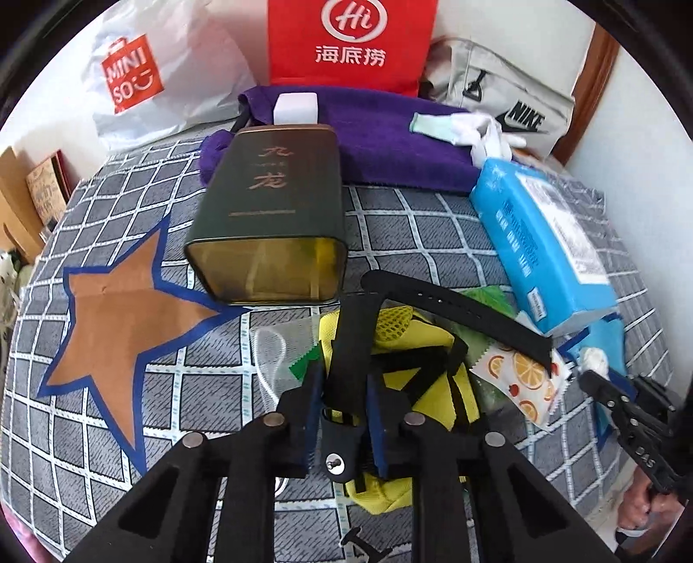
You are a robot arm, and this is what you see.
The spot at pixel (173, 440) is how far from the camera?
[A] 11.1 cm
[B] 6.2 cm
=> [A] 11.1 cm
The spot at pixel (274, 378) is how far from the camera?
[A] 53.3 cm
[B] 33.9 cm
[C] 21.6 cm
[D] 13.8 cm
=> [D] 13.8 cm
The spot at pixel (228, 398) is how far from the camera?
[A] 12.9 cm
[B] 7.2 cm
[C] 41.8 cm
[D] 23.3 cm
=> [A] 12.9 cm
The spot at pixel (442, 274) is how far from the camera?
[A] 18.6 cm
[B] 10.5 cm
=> [A] 18.6 cm
